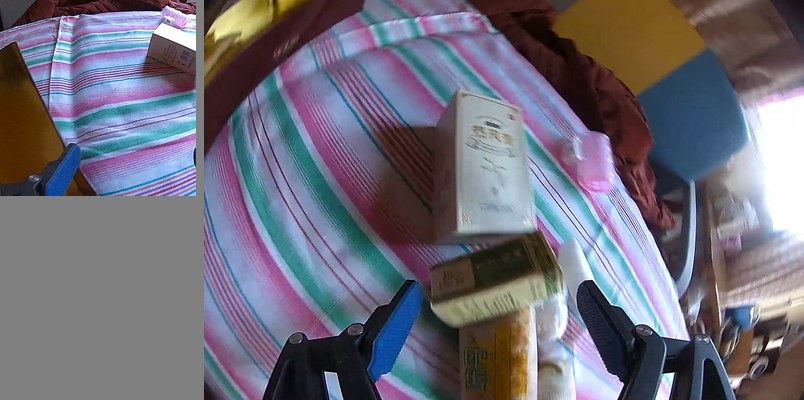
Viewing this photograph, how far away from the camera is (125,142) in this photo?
0.591 feet

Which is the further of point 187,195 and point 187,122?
point 187,122

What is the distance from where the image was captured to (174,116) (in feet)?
0.641

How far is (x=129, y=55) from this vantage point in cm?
27.3

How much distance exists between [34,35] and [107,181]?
34.8cm

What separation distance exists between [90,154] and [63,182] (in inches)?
3.59

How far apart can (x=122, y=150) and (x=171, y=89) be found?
122 mm

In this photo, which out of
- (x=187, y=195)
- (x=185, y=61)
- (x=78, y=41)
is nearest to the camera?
(x=187, y=195)

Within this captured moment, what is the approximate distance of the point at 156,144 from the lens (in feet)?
0.574

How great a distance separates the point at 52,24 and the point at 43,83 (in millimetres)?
200

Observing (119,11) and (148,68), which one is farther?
(119,11)

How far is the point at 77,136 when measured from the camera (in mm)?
200

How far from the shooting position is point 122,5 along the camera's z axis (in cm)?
44.4

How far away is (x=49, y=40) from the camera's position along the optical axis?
320 mm

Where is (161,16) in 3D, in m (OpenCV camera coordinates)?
(0.160, -0.224, 0.366)

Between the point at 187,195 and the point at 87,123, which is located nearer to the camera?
the point at 187,195

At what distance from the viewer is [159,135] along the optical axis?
181 mm

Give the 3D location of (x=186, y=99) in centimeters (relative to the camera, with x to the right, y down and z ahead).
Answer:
(13.0, 0.3, 21.0)

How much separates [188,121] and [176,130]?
25mm

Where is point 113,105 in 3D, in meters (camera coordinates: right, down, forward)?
(0.021, 0.011, 0.212)

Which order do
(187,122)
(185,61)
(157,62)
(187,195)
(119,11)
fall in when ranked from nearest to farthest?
(187,195) < (187,122) < (185,61) < (157,62) < (119,11)

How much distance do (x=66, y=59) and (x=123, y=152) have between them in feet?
0.645

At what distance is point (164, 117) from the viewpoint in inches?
7.72
